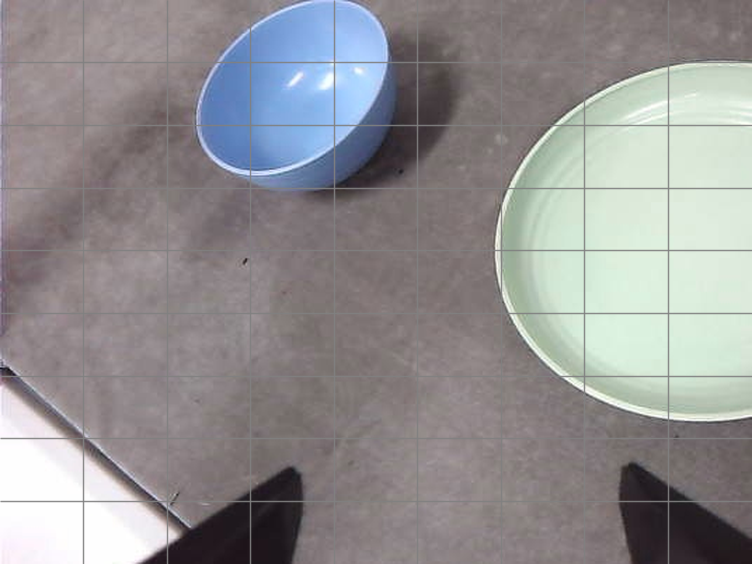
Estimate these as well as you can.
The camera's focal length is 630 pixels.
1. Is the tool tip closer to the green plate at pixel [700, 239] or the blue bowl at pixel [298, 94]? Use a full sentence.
Of the green plate at pixel [700, 239] and the blue bowl at pixel [298, 94], the one with less distance to the fingertips is the green plate.
